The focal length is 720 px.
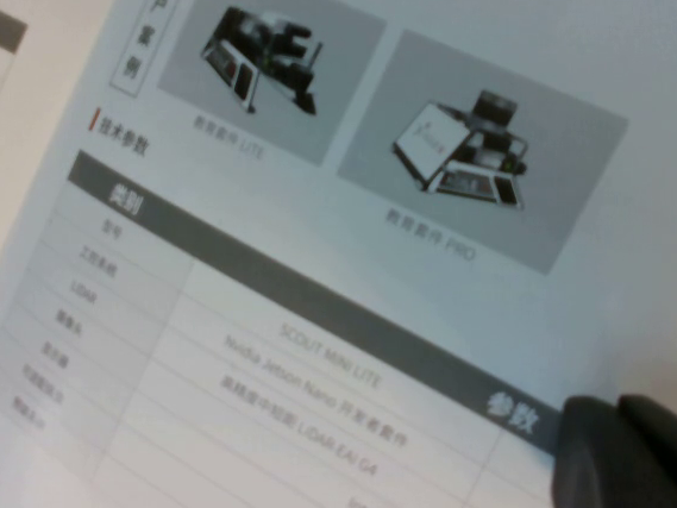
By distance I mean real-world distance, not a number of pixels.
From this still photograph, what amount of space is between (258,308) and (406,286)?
1.15 inches

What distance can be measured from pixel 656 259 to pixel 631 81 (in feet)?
0.101

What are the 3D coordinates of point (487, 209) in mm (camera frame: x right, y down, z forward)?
(26, -8, 129)

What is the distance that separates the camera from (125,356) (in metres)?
0.147

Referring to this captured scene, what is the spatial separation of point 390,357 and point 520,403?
24 mm

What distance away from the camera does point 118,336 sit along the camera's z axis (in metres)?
0.148

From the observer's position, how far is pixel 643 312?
12.2 centimetres

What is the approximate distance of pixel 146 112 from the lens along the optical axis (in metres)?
0.150

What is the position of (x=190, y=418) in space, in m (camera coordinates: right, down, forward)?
(-0.029, 0.032, 0.142)

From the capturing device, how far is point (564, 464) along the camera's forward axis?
0.115m

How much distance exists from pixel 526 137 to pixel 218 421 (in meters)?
0.079

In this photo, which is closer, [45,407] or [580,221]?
[580,221]

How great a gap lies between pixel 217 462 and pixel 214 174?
0.185 ft

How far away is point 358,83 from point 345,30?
0.011 m

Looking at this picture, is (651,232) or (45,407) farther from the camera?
(45,407)

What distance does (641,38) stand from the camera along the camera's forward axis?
0.411 ft

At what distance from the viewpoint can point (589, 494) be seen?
99 mm

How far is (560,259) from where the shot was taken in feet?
0.413

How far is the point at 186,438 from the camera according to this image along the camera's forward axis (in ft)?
0.466

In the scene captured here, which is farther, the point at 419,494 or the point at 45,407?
the point at 45,407

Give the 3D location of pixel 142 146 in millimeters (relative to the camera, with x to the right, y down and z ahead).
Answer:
(-41, -22, 149)
